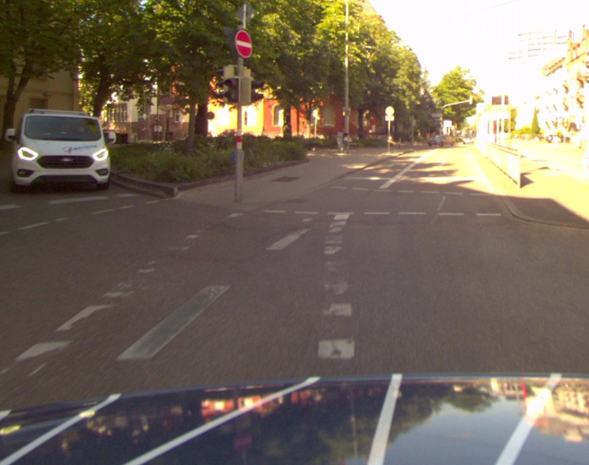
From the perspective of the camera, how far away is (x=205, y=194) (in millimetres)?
12832

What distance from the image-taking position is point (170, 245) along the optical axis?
765cm

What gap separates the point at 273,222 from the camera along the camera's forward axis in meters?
9.34

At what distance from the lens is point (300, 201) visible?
12.1m

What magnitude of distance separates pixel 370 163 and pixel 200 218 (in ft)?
45.8

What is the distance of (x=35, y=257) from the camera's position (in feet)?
23.9

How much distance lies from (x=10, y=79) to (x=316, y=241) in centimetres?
2893

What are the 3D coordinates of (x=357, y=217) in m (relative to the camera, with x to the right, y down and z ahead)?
(1.35, -0.30, 9.44)

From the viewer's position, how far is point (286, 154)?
781 inches

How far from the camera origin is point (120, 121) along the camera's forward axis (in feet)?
242

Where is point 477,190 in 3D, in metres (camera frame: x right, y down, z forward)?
(5.47, -1.14, 13.12)

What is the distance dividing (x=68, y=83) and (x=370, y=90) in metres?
23.5

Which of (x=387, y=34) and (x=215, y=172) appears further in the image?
(x=387, y=34)

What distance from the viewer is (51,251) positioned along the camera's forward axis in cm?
752

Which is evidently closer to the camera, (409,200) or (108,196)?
(409,200)

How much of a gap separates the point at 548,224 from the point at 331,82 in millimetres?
29594

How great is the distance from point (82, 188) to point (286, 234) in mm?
6494

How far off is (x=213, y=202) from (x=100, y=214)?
94.2 inches

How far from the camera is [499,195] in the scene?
11418 mm

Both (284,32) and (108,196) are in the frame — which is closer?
(108,196)

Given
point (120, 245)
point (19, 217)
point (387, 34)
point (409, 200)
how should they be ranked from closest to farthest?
point (120, 245), point (19, 217), point (409, 200), point (387, 34)

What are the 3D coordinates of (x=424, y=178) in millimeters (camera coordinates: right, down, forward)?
(4983, -1958, 17123)

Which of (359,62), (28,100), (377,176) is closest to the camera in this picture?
(377,176)
